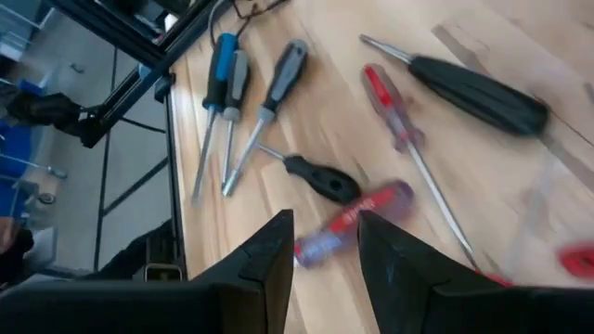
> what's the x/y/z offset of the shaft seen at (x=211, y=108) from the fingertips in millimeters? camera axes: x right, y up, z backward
(-128, 100, -294)
